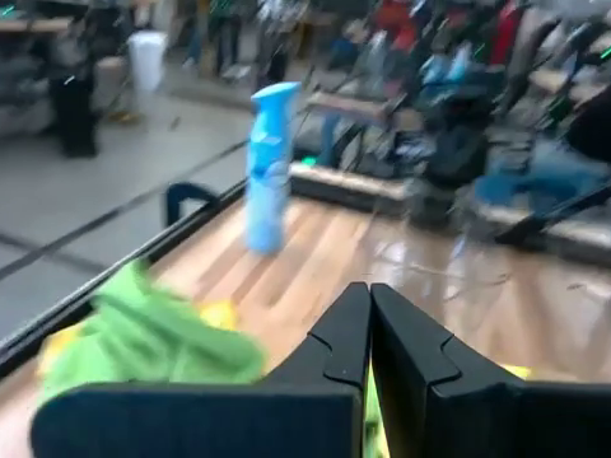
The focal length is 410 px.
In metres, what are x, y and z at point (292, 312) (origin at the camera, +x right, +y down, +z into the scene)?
(-0.016, 0.103, 0.514)

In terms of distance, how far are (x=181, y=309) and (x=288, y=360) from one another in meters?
0.34

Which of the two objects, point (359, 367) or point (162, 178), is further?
point (162, 178)

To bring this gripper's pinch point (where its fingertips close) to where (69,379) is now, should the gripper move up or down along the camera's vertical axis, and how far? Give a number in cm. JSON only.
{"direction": "down", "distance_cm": 10.4}

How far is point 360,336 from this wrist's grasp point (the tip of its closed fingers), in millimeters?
36

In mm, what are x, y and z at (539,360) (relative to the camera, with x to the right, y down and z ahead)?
(279, 158, 470)

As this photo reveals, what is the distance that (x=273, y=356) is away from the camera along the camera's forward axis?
444 mm

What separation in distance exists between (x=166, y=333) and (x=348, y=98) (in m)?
1.69

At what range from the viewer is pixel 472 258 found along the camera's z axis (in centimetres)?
67.4

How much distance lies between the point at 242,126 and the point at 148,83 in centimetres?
153.0

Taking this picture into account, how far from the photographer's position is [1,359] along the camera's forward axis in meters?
0.40

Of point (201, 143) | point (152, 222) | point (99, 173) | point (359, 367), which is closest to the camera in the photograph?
point (359, 367)

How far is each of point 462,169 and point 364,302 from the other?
0.49 metres

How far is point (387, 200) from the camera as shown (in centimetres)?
81.7

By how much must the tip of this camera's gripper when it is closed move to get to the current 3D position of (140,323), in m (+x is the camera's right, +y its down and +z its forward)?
(-0.161, 0.063, 0.261)

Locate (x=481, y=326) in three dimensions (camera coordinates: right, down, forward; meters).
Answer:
(0.229, 0.127, 0.519)

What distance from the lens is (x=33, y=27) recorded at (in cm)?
322.1

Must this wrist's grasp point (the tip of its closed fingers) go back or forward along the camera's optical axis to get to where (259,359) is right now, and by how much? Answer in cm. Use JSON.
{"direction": "forward", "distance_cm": 26.3}

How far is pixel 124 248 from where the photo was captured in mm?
2252

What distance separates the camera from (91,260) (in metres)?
2.14

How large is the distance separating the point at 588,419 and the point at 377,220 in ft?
2.42

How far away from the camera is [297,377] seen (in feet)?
0.20

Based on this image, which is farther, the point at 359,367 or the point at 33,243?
the point at 33,243

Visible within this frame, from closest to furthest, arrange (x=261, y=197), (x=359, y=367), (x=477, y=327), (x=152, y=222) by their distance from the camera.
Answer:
(x=359, y=367)
(x=477, y=327)
(x=261, y=197)
(x=152, y=222)

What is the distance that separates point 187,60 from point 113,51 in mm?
1040

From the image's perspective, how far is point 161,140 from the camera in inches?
155.50

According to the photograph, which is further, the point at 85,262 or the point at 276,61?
the point at 276,61
